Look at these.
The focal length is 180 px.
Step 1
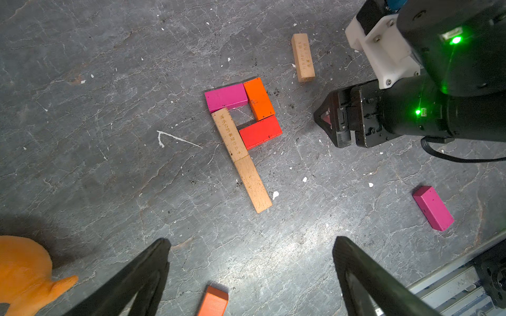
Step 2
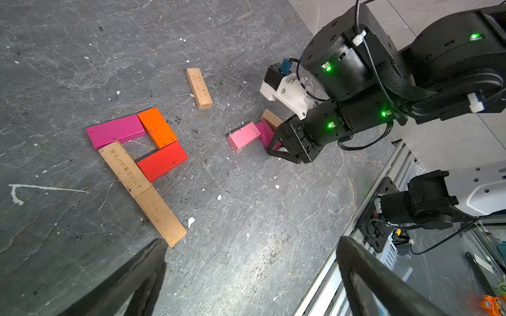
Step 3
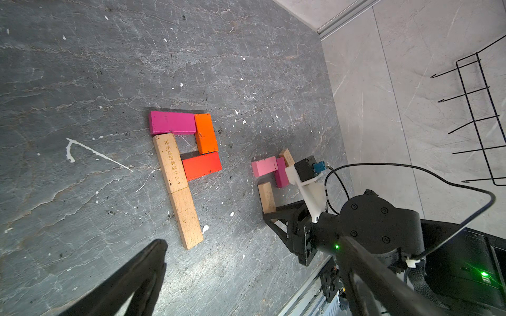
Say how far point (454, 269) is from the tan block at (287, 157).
0.283 m
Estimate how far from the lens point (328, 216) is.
0.276 m
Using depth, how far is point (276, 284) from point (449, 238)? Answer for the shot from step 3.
0.274 m
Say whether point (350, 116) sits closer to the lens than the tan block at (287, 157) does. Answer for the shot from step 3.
No
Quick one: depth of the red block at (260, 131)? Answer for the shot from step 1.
0.263 m
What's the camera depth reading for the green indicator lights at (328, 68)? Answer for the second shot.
0.183 m
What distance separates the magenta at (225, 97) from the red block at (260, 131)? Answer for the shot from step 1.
0.071 m
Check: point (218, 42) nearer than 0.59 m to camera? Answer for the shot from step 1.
Yes
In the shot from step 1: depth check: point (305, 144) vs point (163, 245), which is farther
Point (305, 144)
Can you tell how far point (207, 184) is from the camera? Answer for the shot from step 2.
0.279 m
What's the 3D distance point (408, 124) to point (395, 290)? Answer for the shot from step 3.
0.742 m
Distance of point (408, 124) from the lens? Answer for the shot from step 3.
0.605 m
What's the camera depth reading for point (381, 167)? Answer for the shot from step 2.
0.506 m
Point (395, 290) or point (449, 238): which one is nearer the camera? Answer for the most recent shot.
Point (395, 290)
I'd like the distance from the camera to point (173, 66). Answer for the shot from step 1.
0.277 m
